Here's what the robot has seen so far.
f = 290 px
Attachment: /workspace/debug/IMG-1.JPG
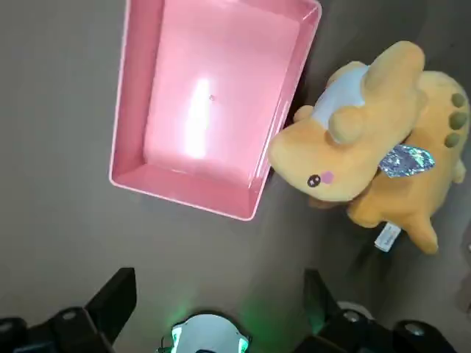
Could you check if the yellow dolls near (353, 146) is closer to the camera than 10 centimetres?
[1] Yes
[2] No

2

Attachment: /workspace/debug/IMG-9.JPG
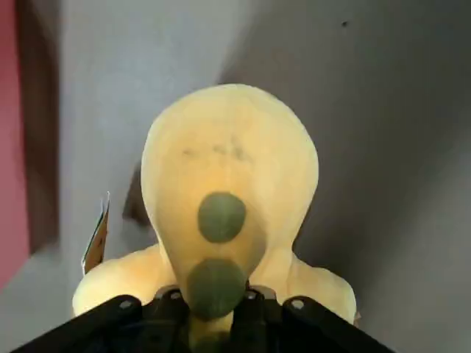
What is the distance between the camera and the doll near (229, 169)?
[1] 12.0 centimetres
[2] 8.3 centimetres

1

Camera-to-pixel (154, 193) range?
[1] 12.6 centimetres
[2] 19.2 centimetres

1

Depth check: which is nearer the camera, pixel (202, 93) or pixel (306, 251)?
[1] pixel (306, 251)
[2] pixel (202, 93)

2

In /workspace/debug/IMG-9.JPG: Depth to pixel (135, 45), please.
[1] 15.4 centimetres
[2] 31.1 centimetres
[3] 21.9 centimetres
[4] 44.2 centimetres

3

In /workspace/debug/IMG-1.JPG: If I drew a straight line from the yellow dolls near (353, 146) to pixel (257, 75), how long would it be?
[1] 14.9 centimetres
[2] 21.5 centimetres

2

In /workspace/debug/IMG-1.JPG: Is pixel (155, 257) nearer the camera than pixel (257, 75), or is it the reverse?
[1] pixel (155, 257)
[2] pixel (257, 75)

2

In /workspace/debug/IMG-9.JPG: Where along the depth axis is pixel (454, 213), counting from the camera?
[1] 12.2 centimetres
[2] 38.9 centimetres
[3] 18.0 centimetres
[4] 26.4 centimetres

4

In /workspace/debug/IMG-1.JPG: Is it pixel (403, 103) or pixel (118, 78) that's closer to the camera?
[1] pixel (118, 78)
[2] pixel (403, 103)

2

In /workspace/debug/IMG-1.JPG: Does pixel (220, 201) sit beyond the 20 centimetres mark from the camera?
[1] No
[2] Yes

2

